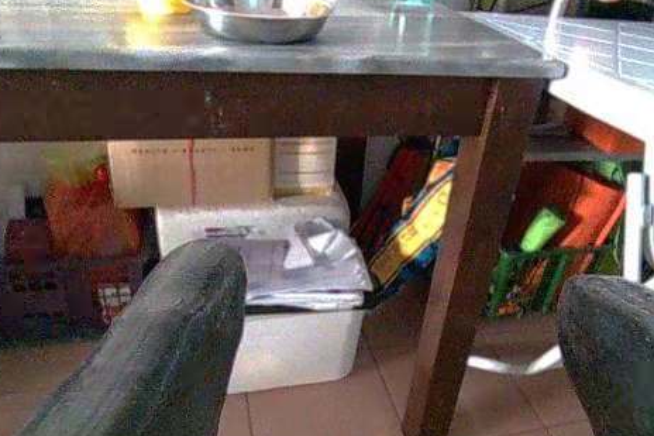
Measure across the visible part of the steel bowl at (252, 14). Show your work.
Physical size ≈ 12.6 cm
Edge pixels: (198, 11), (326, 20)
Size in pixels = √((326 - 198)² + (20 - 11)²) = 128 px
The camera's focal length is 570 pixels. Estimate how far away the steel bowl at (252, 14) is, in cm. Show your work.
Depth = focal length × physical size / size in pixels = 570 × 12.6 / 128 = 56.1 cm
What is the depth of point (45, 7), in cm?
62.5
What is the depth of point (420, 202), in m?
1.07
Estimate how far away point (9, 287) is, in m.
1.08
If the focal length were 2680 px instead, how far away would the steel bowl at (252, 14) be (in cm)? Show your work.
Depth = focal length × physical size / size in pixels = 2680 × 12.6 / 128 = 263.8 cm
